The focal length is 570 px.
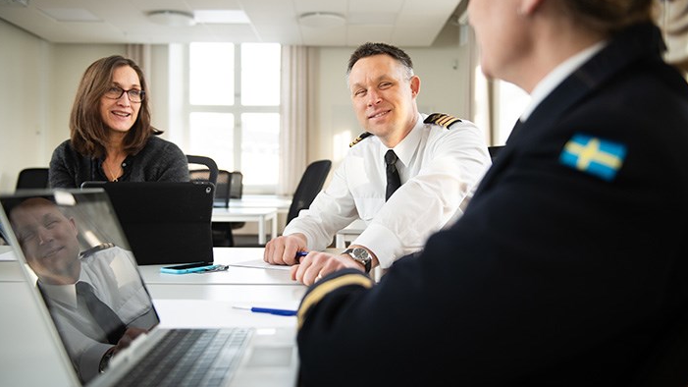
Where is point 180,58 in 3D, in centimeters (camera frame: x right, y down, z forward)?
(-251, -207, 867)

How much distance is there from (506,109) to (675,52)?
224 inches

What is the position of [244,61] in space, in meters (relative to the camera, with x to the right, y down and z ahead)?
(-1.53, -2.04, 8.73)

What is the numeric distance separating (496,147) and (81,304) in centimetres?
191

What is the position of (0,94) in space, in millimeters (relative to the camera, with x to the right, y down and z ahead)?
(-4395, -1262, 7234)

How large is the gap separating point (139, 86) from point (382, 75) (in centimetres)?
96

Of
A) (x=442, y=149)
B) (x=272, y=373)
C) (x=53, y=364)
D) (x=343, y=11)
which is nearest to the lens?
(x=272, y=373)

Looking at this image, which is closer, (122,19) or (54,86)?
(122,19)

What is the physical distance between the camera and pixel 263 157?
876cm

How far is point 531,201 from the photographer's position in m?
0.51

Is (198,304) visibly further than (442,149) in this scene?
No

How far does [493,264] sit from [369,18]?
675 cm

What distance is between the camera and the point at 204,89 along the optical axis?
876cm

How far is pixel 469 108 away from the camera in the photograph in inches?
295

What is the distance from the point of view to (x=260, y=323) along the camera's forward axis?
93 centimetres

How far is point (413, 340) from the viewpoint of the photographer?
0.54 metres

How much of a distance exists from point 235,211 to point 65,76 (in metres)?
5.94

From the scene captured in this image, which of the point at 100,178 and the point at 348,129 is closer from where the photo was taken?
the point at 100,178

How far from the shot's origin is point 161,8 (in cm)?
654

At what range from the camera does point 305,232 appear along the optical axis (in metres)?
1.80

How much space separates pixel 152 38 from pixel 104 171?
6459 mm

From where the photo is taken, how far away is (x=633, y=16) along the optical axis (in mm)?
588

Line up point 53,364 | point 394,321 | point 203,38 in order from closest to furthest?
point 394,321 < point 53,364 < point 203,38
